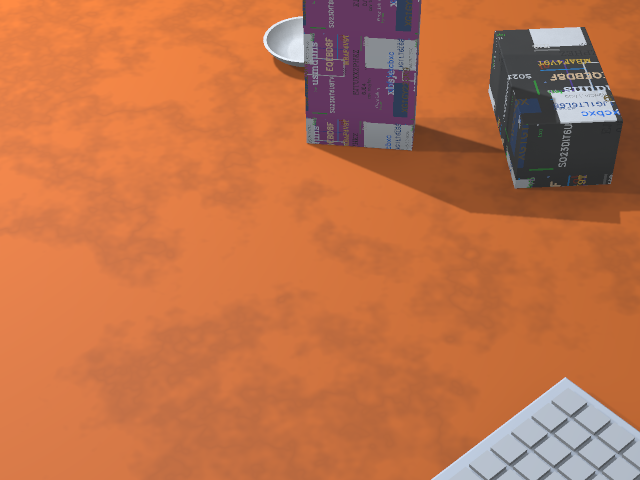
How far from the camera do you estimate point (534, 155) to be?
910 millimetres

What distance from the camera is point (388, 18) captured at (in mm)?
888

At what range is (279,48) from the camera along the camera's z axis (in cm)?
107.9

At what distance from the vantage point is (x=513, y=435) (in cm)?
73.1

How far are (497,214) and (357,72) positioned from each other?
0.517 feet

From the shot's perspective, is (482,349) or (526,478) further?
(482,349)

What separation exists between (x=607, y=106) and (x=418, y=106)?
0.584 feet

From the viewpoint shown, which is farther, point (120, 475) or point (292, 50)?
point (292, 50)

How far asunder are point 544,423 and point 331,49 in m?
0.35

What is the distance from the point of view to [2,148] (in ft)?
3.22

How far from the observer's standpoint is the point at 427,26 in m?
1.11

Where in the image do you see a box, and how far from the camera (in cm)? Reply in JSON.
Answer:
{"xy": [553, 108], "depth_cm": 90.3}

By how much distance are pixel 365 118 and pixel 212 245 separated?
0.17 m

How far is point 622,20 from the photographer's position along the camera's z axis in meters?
1.11

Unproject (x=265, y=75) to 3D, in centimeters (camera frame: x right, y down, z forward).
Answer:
(-4.9, -14.9, 105.6)

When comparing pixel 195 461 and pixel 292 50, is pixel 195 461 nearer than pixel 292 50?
Yes

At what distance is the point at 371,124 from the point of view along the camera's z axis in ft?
3.14

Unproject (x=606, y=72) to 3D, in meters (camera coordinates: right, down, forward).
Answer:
(0.258, -0.151, 1.051)
